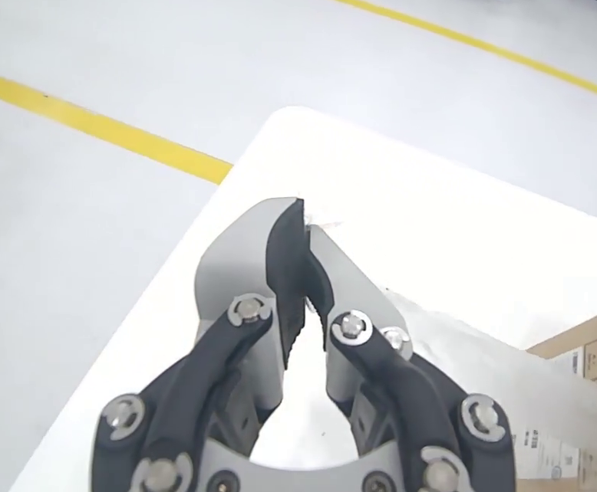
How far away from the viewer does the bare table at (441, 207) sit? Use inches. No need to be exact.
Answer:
19 in
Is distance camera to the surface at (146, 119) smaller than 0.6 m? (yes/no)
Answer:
no
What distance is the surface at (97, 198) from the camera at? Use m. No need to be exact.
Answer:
1.11 m
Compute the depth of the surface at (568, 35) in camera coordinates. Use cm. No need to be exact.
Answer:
207 cm
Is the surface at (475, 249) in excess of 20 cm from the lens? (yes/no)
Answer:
yes
